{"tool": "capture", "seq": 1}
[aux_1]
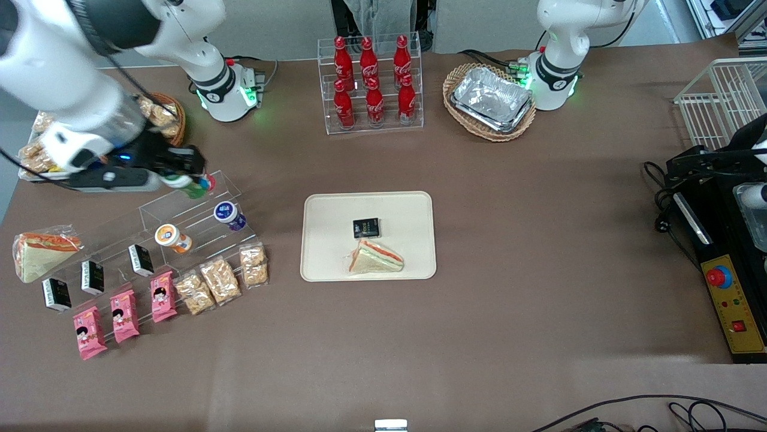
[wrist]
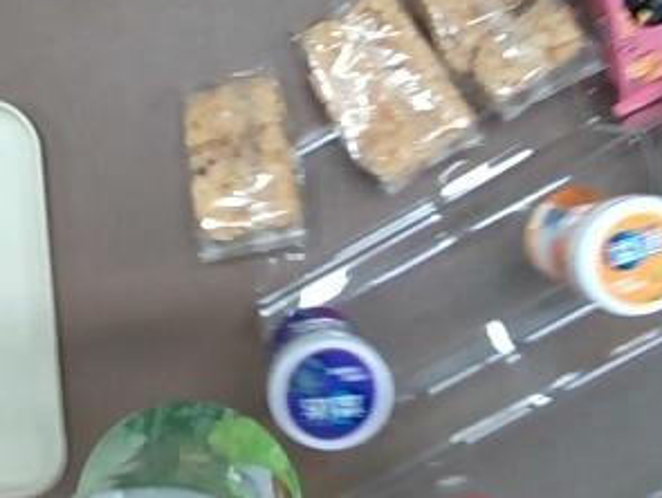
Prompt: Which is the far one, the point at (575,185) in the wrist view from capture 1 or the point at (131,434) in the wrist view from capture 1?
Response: The point at (575,185) in the wrist view from capture 1.

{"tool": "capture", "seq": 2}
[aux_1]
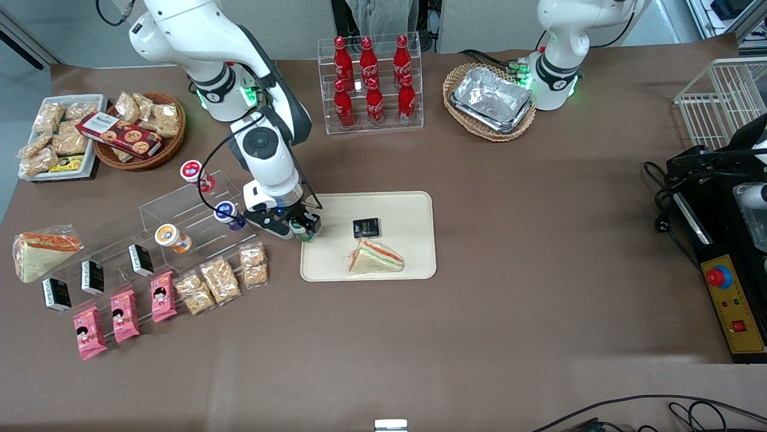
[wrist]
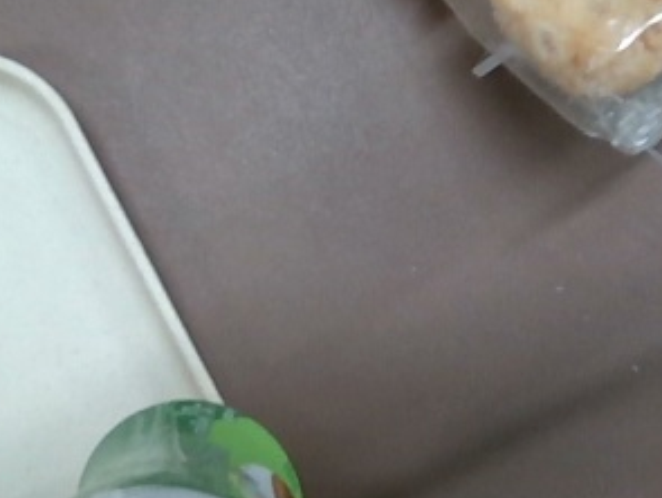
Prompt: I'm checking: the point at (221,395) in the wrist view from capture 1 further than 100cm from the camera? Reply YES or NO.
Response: NO.

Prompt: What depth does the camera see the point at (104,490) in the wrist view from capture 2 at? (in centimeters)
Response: 13.4cm.

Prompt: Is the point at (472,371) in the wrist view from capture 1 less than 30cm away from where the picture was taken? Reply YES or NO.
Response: NO.

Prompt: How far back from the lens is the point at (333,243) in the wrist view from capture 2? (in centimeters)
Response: 23.4cm.

